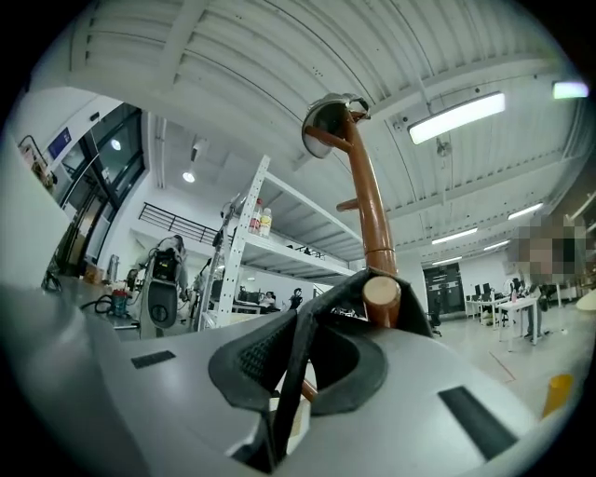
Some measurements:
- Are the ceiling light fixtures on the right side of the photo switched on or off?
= Switched on
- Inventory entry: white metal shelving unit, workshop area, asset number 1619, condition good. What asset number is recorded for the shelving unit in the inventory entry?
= The asset number recorded for the shelving unit is 1619.
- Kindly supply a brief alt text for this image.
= Wide-angle view of a brown wooden stand with pegs behind a dark gripper in a white-ceilinged workspace.
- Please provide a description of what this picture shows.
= A fisheye view shows a dark gripper over a pale grey surface, with a brown wooden stand with pegs rising behind it, white metal shelving beyond, and a large, brightly lit workspace in the background.
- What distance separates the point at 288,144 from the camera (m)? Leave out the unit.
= 1.57
